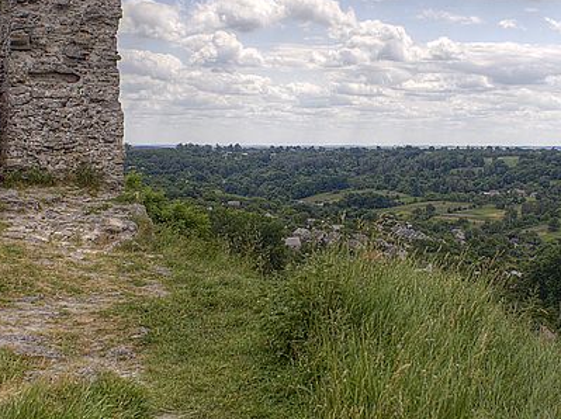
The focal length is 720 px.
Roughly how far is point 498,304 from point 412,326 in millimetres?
1688

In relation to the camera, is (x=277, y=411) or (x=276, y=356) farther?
(x=276, y=356)

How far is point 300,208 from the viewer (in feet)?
56.6

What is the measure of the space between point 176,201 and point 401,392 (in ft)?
37.1

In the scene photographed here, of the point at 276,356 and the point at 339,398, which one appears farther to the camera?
the point at 276,356

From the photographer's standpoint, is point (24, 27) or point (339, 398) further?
point (24, 27)

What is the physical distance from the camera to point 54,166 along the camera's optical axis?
1290 centimetres

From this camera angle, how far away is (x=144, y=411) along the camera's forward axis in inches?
192

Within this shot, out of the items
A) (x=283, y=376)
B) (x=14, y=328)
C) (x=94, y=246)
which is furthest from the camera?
(x=94, y=246)

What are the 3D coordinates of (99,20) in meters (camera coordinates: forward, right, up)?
(12.96, -3.12, 3.28)

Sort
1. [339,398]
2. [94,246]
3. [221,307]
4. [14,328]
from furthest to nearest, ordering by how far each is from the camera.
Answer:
[94,246] → [221,307] → [14,328] → [339,398]

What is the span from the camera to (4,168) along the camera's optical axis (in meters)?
12.9

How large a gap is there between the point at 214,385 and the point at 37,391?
1.50 m

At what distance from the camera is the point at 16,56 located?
503 inches

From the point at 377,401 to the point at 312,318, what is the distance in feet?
6.65

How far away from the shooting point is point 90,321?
6.97 m

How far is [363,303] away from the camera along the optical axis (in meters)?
5.86

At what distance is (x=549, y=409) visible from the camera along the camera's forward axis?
14.3 ft

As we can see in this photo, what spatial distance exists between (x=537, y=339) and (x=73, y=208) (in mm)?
7875

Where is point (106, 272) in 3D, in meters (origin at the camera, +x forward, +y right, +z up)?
(8.98, -2.11, -0.77)

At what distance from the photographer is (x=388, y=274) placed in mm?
6412

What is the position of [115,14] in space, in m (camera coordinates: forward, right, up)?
(13.02, -2.84, 3.40)

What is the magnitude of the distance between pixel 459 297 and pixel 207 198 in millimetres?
12904
